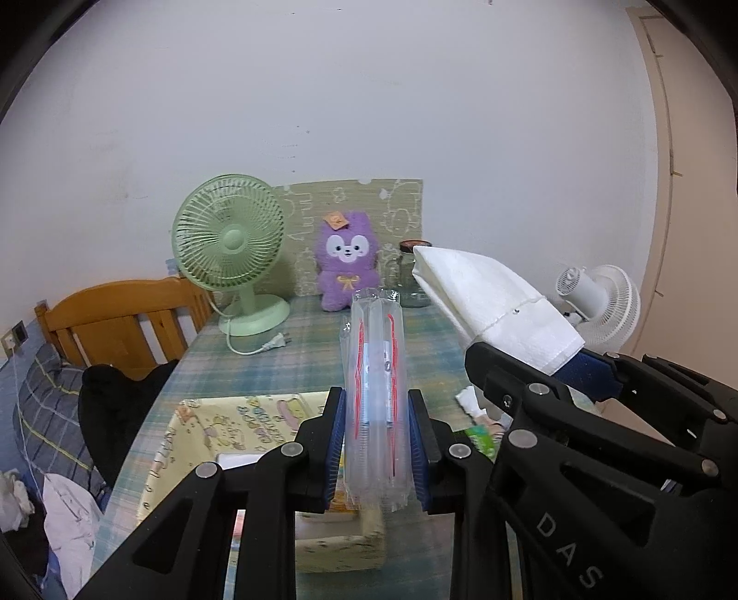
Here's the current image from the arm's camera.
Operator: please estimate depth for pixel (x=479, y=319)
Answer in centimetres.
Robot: 11.7
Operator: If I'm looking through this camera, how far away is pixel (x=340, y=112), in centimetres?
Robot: 51.4
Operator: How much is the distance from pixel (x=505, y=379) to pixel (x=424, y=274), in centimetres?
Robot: 6.7
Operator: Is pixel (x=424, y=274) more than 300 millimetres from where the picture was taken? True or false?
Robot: False
